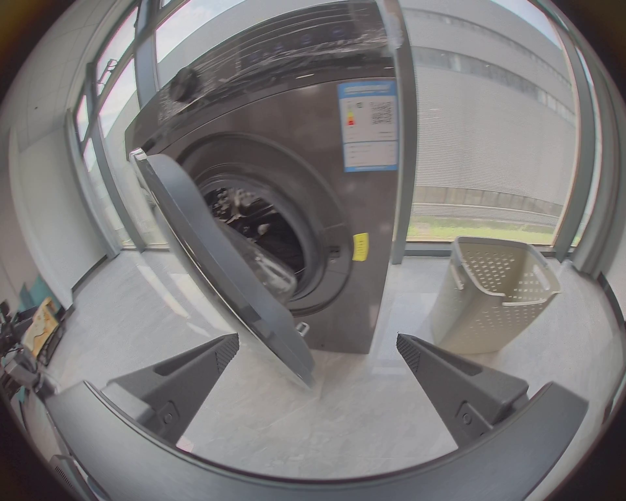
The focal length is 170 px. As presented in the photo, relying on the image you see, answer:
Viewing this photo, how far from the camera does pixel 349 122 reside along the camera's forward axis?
0.170 metres

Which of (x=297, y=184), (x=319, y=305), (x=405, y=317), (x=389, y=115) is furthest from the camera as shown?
(x=405, y=317)

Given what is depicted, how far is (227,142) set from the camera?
21.5 cm

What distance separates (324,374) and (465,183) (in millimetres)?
1068

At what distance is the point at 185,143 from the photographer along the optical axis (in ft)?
0.722

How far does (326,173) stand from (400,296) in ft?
2.310

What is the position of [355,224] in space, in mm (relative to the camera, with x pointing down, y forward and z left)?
(-39, 254, -63)

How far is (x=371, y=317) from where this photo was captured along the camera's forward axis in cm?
38.2

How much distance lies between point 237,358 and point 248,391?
0.152 metres

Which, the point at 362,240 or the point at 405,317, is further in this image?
the point at 405,317

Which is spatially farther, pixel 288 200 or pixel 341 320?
pixel 341 320

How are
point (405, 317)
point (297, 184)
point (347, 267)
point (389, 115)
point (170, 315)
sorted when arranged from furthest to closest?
1. point (170, 315)
2. point (405, 317)
3. point (347, 267)
4. point (297, 184)
5. point (389, 115)

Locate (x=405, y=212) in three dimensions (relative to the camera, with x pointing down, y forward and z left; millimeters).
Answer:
(-174, 715, -422)

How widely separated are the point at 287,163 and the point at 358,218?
129 millimetres

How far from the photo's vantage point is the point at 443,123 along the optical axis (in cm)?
51.4

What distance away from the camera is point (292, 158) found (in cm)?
21.4

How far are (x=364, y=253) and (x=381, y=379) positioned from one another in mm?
483

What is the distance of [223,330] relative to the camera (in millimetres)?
700

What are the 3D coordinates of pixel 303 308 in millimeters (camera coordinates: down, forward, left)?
(150, 430, 28)

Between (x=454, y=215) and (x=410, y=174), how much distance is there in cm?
42.4

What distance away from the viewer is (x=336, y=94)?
6.02 inches

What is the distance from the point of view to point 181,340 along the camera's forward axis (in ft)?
2.160

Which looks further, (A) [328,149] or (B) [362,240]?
(B) [362,240]
